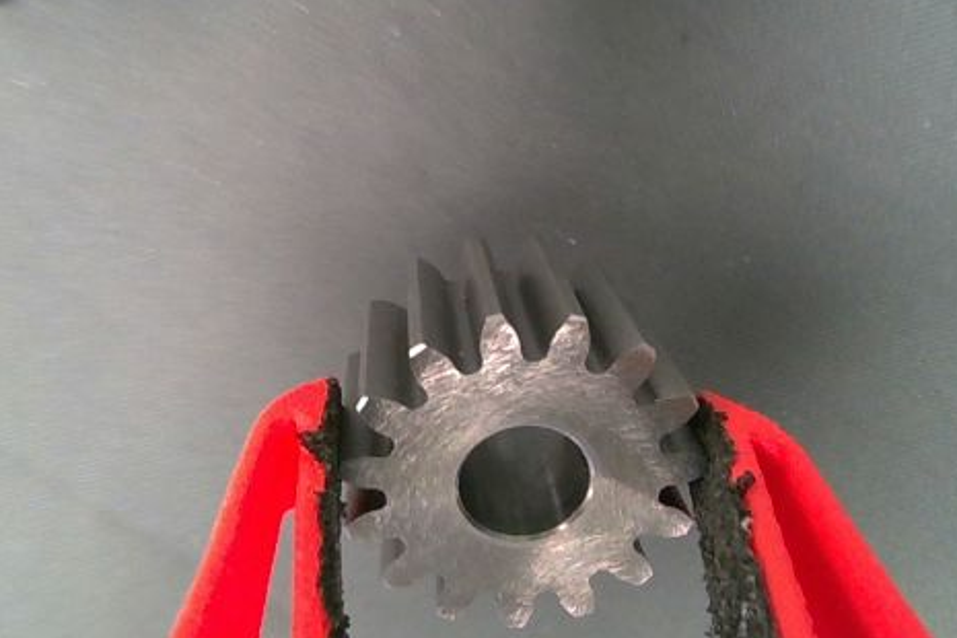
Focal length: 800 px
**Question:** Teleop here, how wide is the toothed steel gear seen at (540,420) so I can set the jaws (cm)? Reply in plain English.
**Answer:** 3.9 cm or so.

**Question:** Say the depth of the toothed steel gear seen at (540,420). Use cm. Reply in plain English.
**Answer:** Roughly 8.7 cm.

